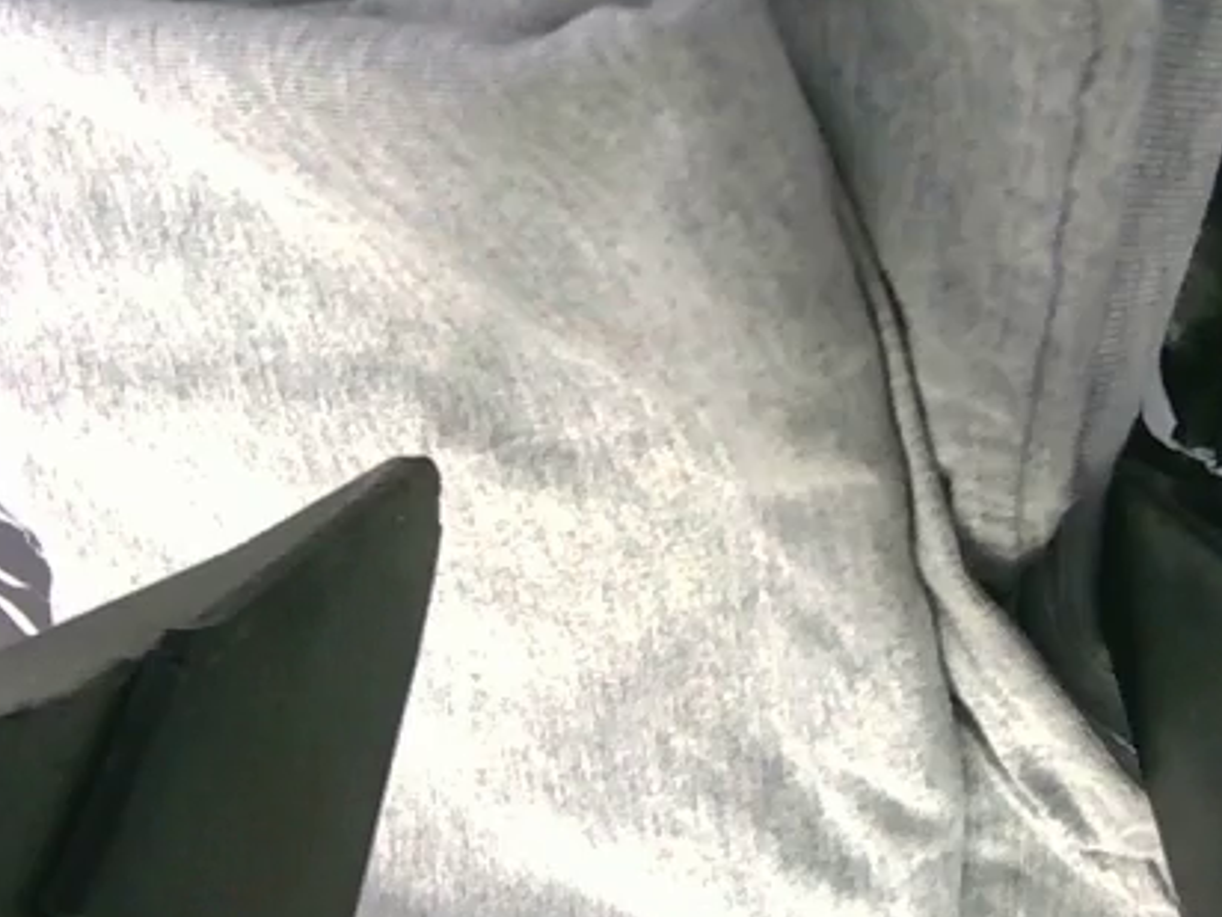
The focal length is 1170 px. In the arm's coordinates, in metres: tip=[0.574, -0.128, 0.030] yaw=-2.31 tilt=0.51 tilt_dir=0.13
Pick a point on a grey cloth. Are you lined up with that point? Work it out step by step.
Grey cloth: pixel (624, 63)
Spot straight below the gripper: (757, 481)
Error right in the picture ~ -0.009 m
Error up in the picture ~ 0.057 m
Picture right, in the arm's axes = (cos(yaw), sin(yaw)) = (cos(-2.31), sin(-2.31)) = (-0.674, -0.739)
Picture up, in the arm's axes = (-sin(yaw), cos(yaw)) = (0.739, -0.674)
Move = error right * picture right + error up * picture up = -0.009 * (-0.674, -0.739) + 0.057 * (0.739, -0.674) = (0.048, -0.032) m
Target = tip + move = (0.574, -0.128) + (0.048, -0.032) = (0.622, -0.160) m
Distance to move = sqrt(0.048**2 + (-0.032)**2) = 0.058 m
Lined up (within 0.02 m)? 0.058 >= 0.02, so no
